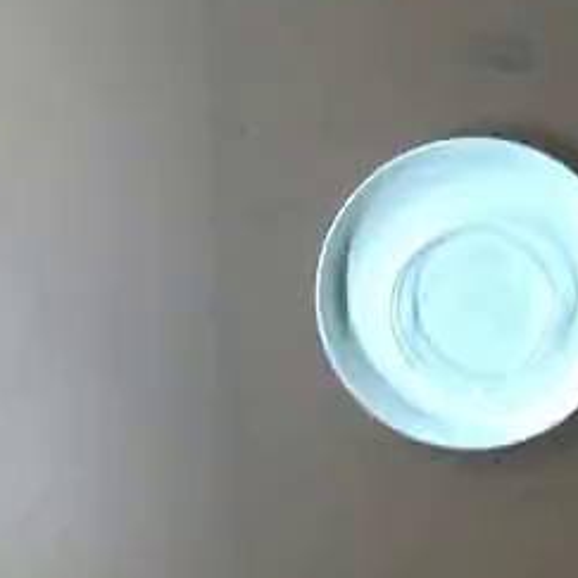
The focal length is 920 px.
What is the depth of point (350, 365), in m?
0.56
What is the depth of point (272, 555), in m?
0.60
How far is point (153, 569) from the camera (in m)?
0.60
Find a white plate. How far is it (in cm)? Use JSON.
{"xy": [474, 272], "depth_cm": 55.0}
